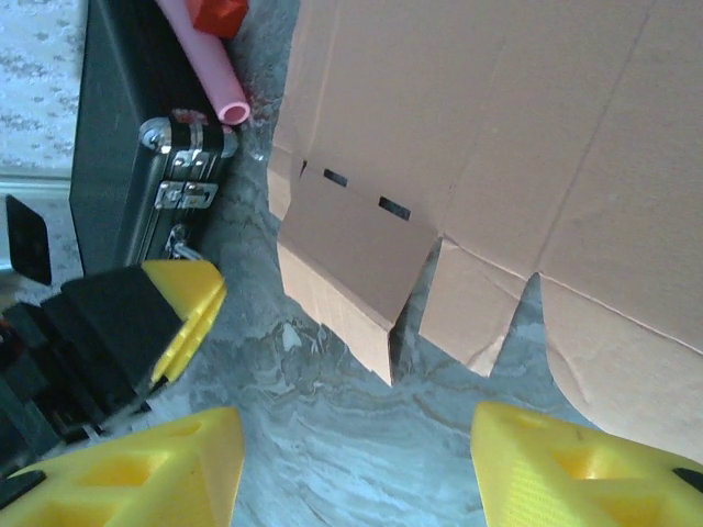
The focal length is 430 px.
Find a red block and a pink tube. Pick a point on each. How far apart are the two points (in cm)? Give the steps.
Red block: pixel (215, 17), depth ~ 28.2 cm
Pink tube: pixel (203, 48), depth ~ 29.1 cm
Gap in the image plane ~ 2.0 cm
Depth gap = 29.1 - 28.2 = 0.9 cm
Total distance = sqrt(gap in the image plane**2 + depth gap**2) = sqrt(2.0**2 + 0.9**2) = 2.2 cm
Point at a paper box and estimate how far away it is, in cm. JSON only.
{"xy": [523, 132], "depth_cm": 14.8}
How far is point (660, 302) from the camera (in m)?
0.120
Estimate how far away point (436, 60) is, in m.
0.173
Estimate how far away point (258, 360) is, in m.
0.313
